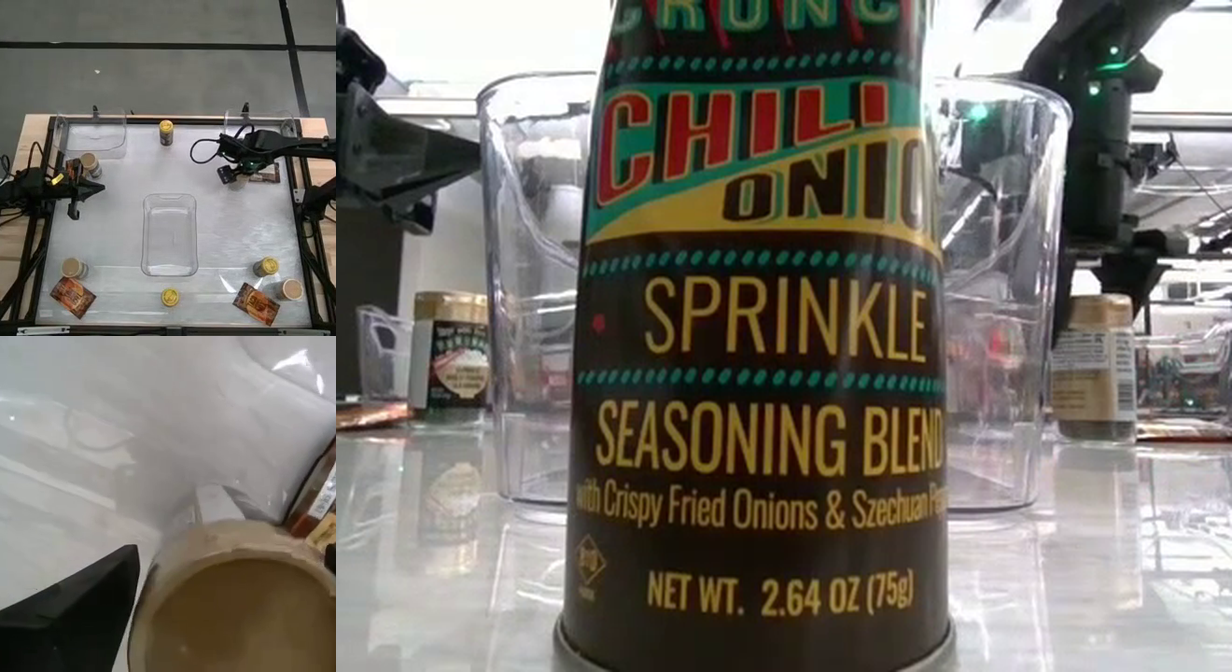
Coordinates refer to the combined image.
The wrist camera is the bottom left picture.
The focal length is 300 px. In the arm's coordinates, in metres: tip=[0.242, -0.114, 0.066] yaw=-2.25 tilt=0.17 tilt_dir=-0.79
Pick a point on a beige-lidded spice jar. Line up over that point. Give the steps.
Beige-lidded spice jar: pixel (244, 608)
Going straight down, the gripper lands at: (233, 556)
Gap right in the picture ≈ 0.003 m
Gap up in the picture ≈ -0.013 m
Picture right, in the arm's axes = (cos(yaw), sin(yaw)) = (cos(-2.25), sin(-2.25)) = (-0.628, -0.778)
Picture up, in the arm's axes = (-sin(yaw), cos(yaw)) = (0.778, -0.628)
Move = gap right × picture right + gap up × picture up = 0.003 × (-0.628, -0.778) + (-0.013) × (0.778, -0.628) = (-0.012, 0.006) m
New position = tip + move = (0.242, -0.114) + (-0.012, 0.006) = (0.230, -0.108) m
Length of the move = √((-0.012)² + 0.006²) = 0.013 m
Lined up to begin with (within 0.02 m)? 0.013 < 0.02, so yes
